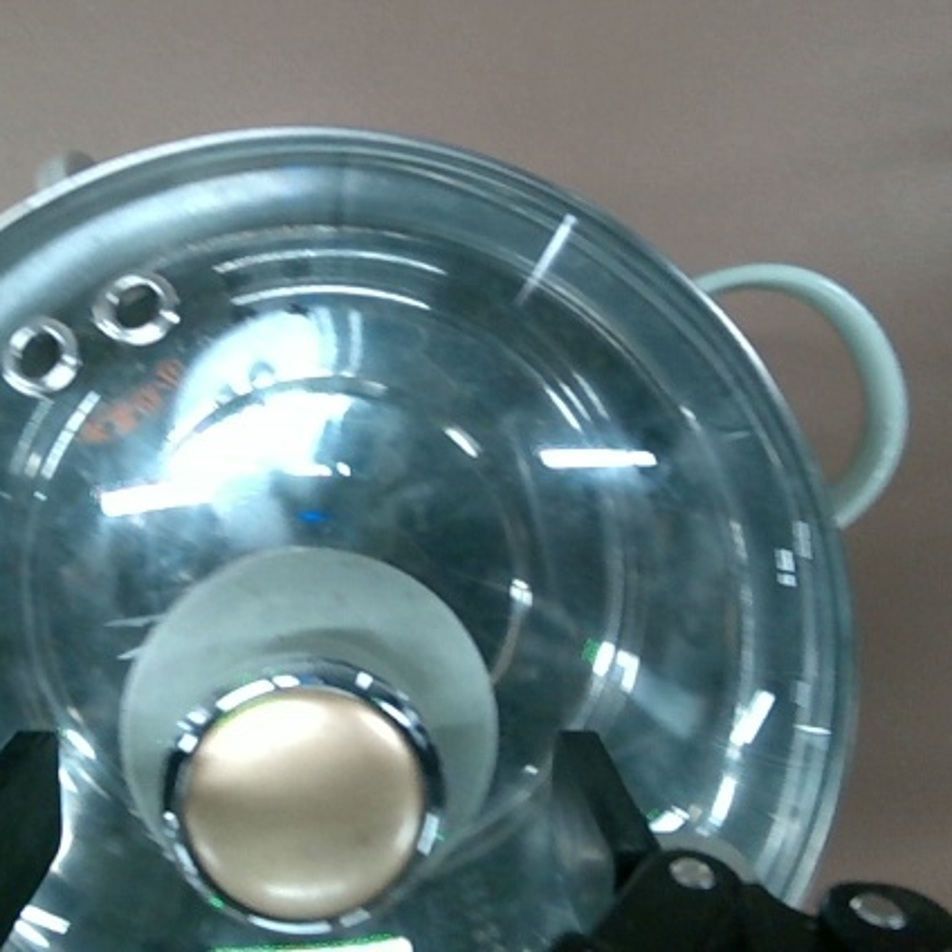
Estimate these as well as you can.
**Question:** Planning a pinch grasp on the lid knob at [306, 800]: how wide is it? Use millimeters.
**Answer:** 39 mm

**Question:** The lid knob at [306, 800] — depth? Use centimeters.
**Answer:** 13.7 cm

